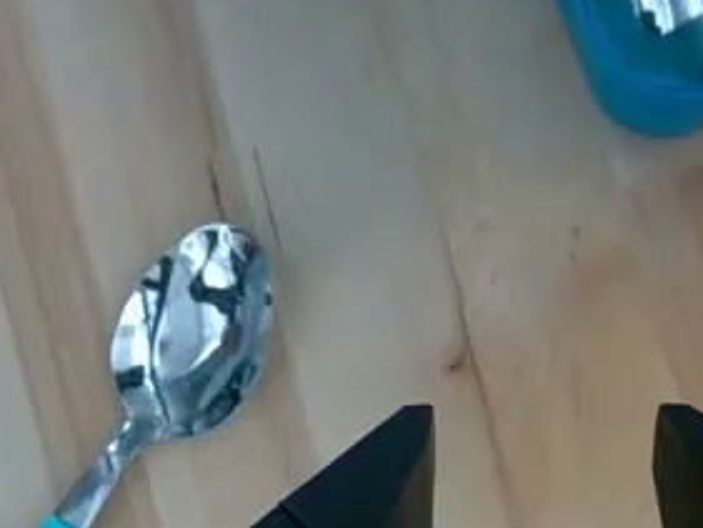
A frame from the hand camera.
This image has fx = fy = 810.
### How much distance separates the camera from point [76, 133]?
Point [76, 133] is at a depth of 22.7 cm.

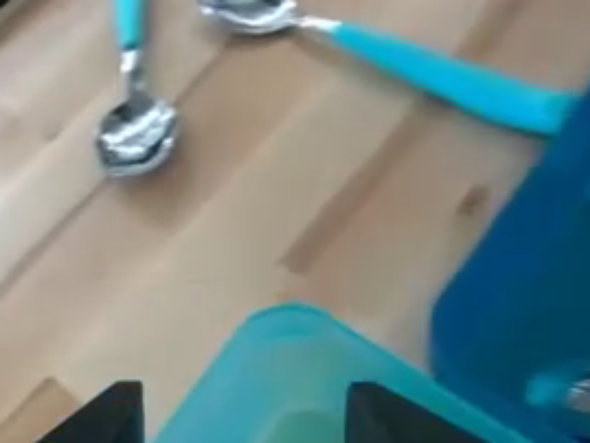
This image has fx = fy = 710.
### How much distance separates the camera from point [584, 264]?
Point [584, 264] is at a depth of 28.7 cm.

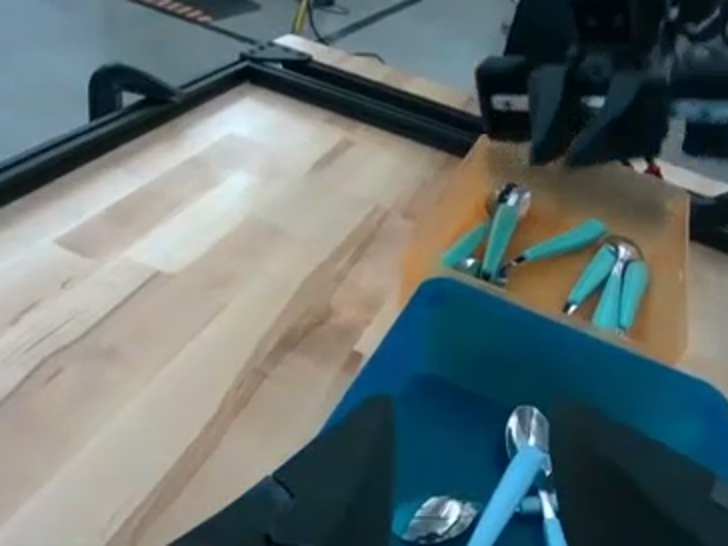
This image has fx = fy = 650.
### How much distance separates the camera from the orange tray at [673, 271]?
The orange tray at [673, 271] is at a depth of 49.8 cm.

